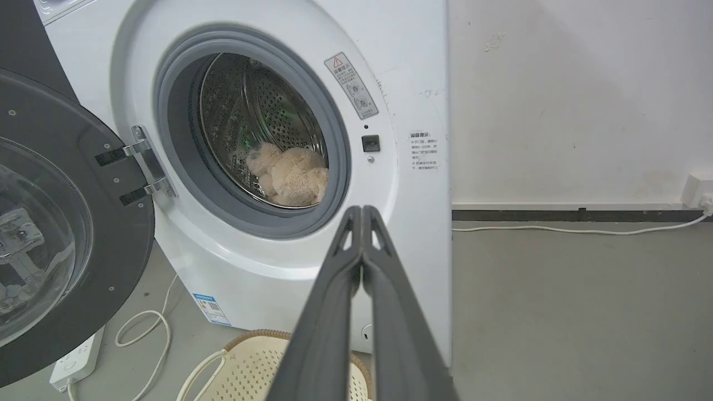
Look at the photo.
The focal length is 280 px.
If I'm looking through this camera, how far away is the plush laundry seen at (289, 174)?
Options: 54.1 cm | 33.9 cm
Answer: 54.1 cm
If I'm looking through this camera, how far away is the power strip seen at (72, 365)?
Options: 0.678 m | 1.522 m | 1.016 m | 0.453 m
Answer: 0.678 m
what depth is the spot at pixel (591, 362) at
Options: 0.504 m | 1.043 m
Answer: 0.504 m
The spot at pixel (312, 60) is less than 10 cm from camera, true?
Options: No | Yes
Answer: No
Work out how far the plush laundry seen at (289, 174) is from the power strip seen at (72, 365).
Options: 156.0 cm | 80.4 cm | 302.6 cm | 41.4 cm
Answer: 80.4 cm
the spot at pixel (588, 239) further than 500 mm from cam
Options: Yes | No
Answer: Yes
